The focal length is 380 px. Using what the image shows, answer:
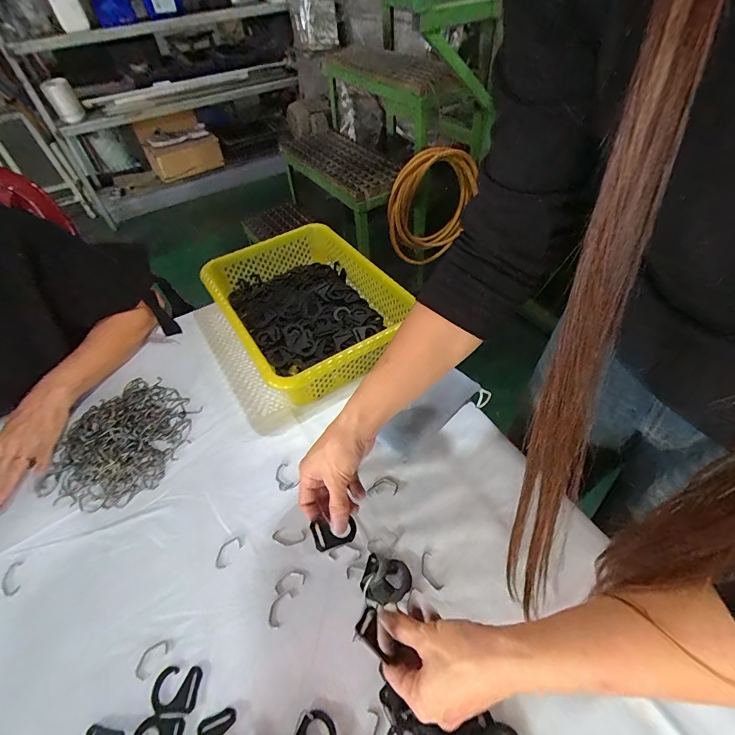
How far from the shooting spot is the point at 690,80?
13.2 cm

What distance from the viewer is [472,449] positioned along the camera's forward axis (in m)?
0.508

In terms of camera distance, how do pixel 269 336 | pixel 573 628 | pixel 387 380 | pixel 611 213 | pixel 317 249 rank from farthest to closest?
1. pixel 317 249
2. pixel 269 336
3. pixel 387 380
4. pixel 573 628
5. pixel 611 213

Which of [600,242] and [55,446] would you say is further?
[55,446]

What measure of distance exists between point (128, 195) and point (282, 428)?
2477 mm

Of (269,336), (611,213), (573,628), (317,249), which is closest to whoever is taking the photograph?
(611,213)

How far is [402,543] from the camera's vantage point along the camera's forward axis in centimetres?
43.6

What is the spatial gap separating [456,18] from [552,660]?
59.35 inches

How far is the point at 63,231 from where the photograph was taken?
0.702m

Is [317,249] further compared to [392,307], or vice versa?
[317,249]

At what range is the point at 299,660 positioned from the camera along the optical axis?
1.223 ft

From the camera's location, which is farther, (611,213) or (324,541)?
(324,541)

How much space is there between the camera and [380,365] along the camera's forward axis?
37.1 cm

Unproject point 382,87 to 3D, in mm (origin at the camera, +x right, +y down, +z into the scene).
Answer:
(53, -967, 1315)

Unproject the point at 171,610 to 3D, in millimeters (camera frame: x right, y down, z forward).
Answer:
(-210, 260, 409)

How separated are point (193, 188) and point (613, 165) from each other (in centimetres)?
257.3

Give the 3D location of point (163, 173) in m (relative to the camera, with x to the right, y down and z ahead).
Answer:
(-1.175, -1.123, 2.201)

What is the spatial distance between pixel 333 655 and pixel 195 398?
398 millimetres

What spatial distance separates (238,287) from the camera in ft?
2.400

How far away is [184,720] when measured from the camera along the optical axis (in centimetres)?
34.7

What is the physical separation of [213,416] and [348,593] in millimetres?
315

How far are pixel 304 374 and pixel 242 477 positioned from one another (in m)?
0.158

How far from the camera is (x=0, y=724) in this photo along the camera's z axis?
1.164ft
